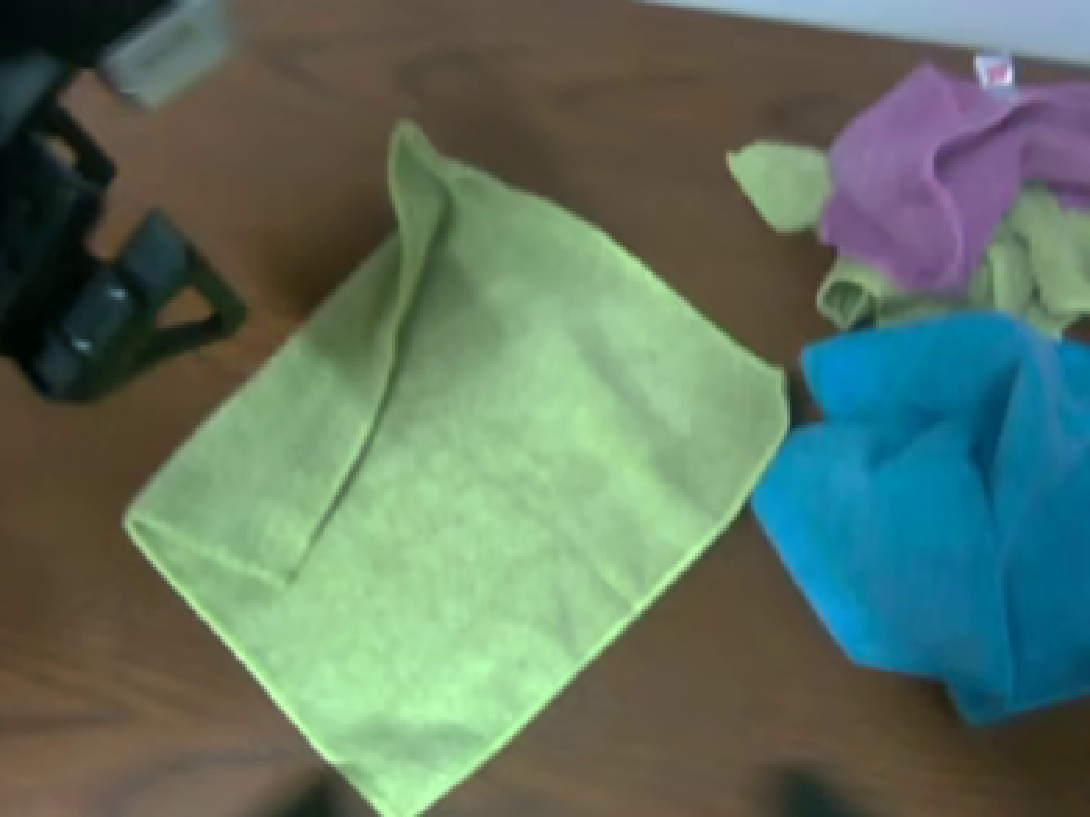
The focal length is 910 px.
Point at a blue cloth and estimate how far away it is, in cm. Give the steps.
Pixel: (930, 498)
Opposite edges: (905, 327), (991, 721)
Size in pixels = √((991 − 905)² + (721 − 327)²) = 403 px
True size ≈ 18.7 cm
Distance = focal length × true size / size in pixels = 910 × 18.7 / 403 = 42.2 cm
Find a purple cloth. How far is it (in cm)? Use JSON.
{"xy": [935, 157], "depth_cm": 43.0}
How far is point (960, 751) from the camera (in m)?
0.407
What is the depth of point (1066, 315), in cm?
47.7
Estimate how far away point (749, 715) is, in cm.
41.4
